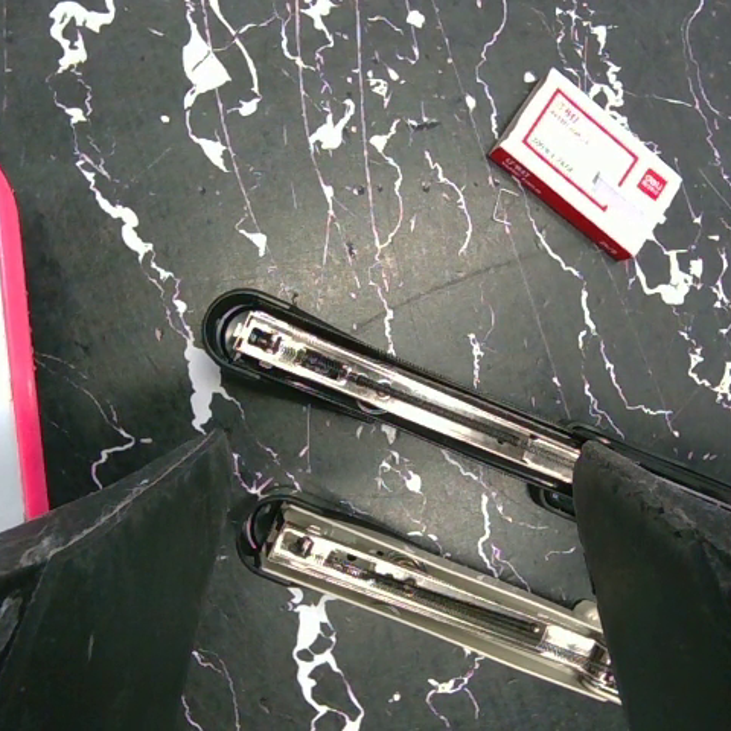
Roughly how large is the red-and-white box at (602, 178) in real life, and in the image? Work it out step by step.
Real size ≈ 6.9 cm
Edge pixels: (520, 111), (658, 223)
Size in the image = √((658 − 520)² + (223 − 111)²) = 178 px
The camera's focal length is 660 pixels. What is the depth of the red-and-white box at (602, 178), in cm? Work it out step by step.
Depth = focal length × real size ÷ size in the image = 660 × 6.9 ÷ 178 = 25.6 cm
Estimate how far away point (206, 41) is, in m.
0.227
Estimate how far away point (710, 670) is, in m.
0.081
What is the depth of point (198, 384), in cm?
22.9
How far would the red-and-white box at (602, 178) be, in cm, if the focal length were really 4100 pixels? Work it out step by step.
Depth = focal length × real size ÷ size in the image = 4100 × 6.9 ÷ 178 = 158.9 cm
